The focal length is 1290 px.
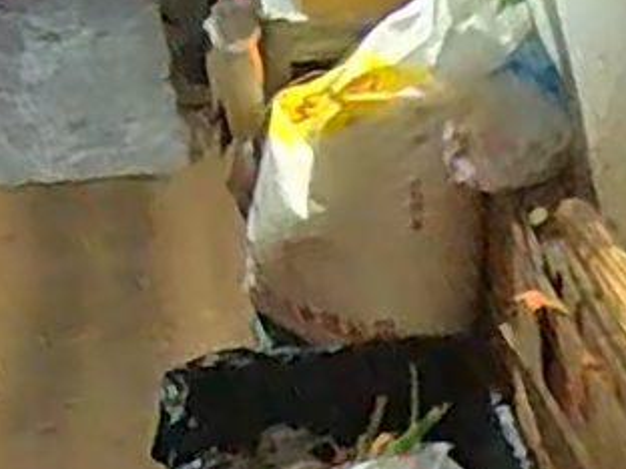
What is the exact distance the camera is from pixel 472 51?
148.5cm

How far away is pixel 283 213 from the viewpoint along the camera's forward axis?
5.414 ft

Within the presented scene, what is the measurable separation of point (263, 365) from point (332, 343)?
4.57 inches

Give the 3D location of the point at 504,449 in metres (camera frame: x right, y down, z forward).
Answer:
(0.210, 0.236, 1.402)

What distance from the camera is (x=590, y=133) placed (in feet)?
4.67

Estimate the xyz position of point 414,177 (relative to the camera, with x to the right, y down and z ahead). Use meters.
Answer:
(0.121, -0.068, 1.548)

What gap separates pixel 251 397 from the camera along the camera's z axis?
154.5 centimetres

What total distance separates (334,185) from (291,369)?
233 millimetres

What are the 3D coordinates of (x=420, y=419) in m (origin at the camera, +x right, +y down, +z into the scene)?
(0.121, 0.209, 1.450)

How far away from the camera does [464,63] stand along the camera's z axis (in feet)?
4.90

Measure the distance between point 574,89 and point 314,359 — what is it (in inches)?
17.72

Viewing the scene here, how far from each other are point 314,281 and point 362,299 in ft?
0.22

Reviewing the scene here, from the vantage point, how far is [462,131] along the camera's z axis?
1.50 meters

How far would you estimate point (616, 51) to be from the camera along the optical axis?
1.33 m

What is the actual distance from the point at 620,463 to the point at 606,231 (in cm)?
26.4

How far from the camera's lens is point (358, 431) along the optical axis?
1533 millimetres

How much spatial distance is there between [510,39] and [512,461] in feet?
1.57

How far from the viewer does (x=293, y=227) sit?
164.7 cm
